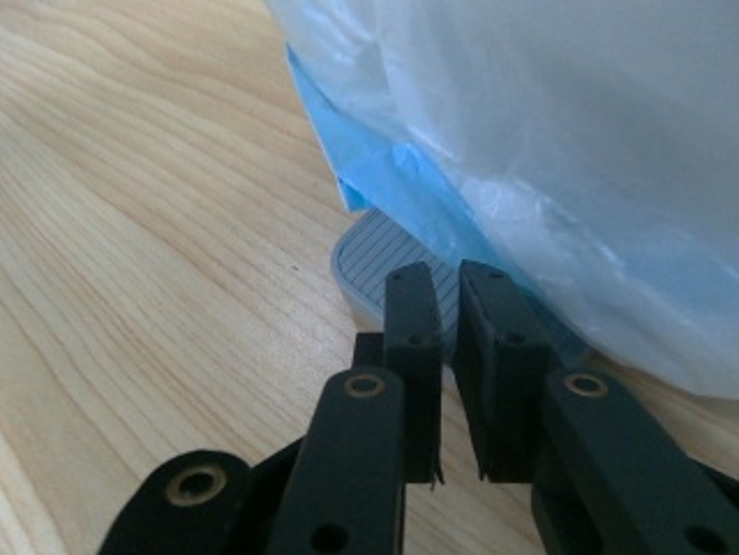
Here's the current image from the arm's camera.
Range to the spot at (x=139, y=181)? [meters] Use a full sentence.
Along the camera's viewing axis, the spot at (x=139, y=181) is 0.199 m out.

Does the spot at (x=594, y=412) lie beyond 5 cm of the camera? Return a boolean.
true

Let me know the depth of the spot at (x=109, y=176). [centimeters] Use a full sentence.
Looking through the camera, the spot at (x=109, y=176) is about 20.4 cm away.

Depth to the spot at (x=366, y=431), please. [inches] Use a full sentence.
From the lens, the spot at (x=366, y=431) is about 2.4 in away.

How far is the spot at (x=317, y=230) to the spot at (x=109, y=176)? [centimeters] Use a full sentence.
The distance separating the spot at (x=317, y=230) and the spot at (x=109, y=176) is roughly 9.6 cm.

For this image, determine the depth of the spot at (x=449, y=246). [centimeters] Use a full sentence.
Measured from the camera, the spot at (x=449, y=246) is 9.3 cm away.

